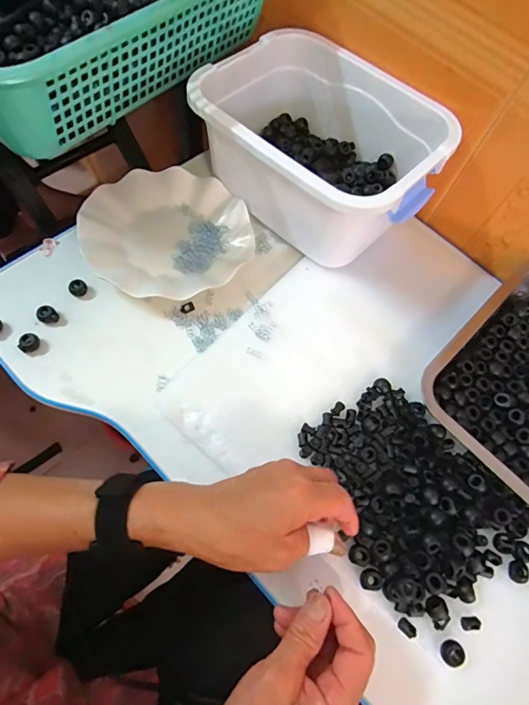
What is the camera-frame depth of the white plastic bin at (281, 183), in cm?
47.8
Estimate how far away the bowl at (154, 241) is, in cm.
47.5
